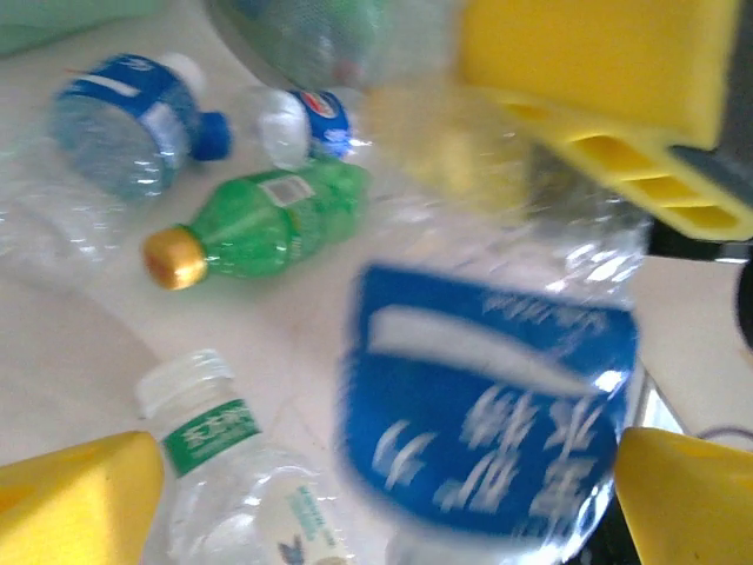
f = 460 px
**Question:** Planning a pinch grasp: is the yellow cap narrower than the 6.1 centimeters finger gap?
**Answer:** Yes

**Question:** Looking at the picture, what's the actual width of the green label near column 224, row 426, in centimeters?
**Answer:** 1.8 centimeters

**Question:** Compute the depth of the yellow-capped green bottle in camera coordinates. In centimeters, please.
**Answer:** 25.1 centimeters

